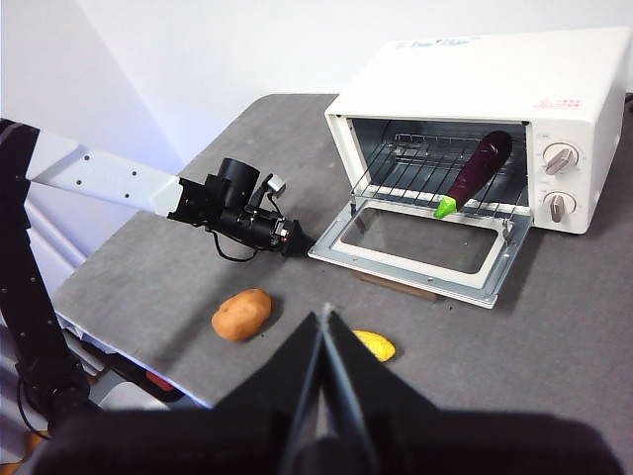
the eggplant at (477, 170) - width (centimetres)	4
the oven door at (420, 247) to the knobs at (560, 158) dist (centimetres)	24
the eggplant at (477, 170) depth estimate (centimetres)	61
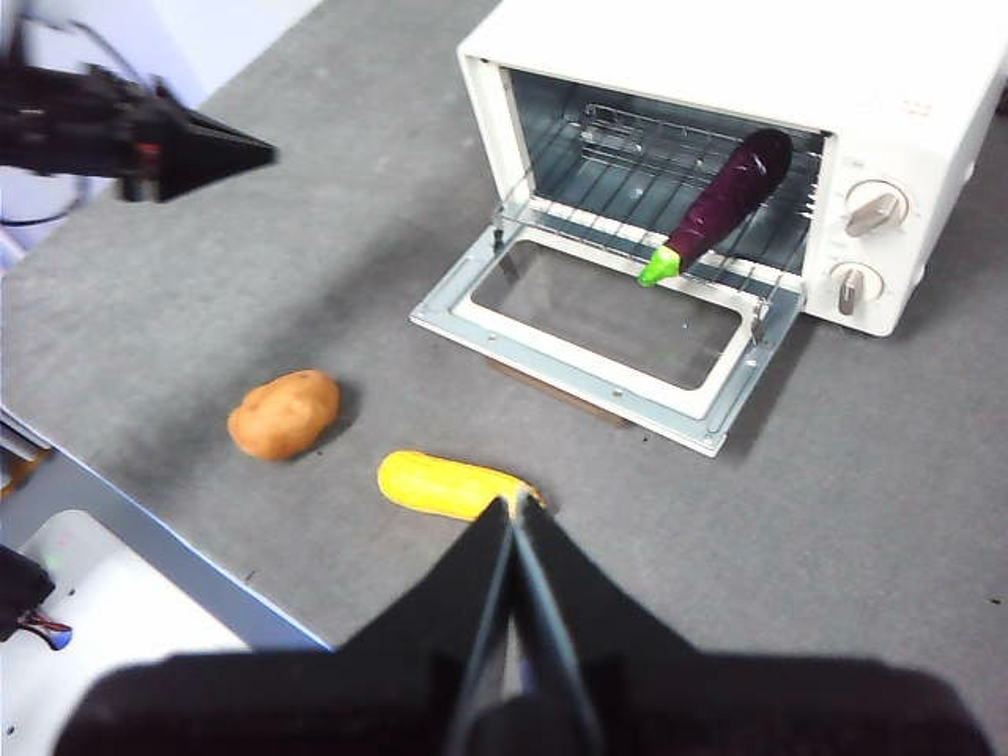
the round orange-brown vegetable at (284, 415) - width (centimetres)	6
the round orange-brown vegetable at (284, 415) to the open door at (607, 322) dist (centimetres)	29
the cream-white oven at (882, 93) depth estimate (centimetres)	43
